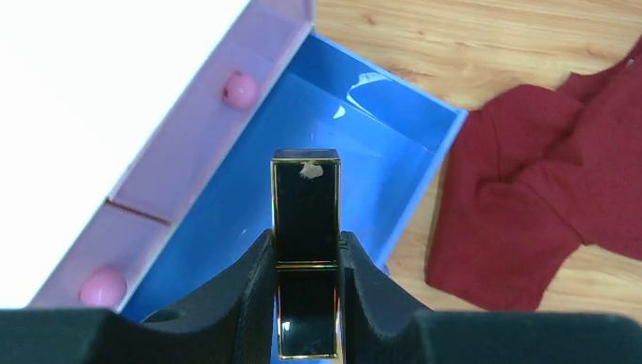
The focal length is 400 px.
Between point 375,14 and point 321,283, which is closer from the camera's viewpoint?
point 321,283

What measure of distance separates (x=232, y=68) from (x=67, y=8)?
0.07m

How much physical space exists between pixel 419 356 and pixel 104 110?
0.526ft

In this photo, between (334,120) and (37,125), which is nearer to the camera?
(37,125)

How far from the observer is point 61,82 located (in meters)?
0.16

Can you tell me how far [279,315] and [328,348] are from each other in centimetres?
2.1

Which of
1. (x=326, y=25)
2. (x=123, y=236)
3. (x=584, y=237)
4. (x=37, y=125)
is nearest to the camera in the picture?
(x=37, y=125)

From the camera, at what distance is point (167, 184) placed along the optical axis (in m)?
0.20

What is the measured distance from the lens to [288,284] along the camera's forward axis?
0.447 ft

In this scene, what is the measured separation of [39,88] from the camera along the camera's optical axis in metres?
0.16

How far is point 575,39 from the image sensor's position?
43.4 centimetres

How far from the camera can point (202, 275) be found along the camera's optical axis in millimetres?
298

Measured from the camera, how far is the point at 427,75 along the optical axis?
16.72 inches

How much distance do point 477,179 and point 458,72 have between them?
12.4cm

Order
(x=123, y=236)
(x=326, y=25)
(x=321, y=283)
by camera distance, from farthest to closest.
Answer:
(x=326, y=25) → (x=123, y=236) → (x=321, y=283)

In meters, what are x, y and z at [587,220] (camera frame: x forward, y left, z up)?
(0.373, -0.252, -0.036)

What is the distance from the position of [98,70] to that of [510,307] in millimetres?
369

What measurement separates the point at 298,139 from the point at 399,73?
0.17m

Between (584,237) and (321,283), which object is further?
(584,237)

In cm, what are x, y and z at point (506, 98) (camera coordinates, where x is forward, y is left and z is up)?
(40.2, -18.8, 8.4)

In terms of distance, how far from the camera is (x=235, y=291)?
88 mm

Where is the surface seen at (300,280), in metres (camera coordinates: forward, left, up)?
(0.136, 0.007, -0.033)

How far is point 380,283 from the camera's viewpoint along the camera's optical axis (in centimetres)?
9.3
